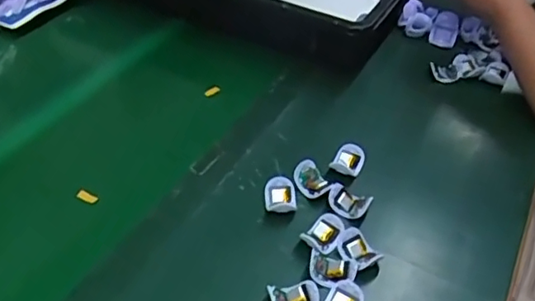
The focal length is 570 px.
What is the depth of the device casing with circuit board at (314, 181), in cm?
59.8
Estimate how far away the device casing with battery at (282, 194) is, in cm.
58.3
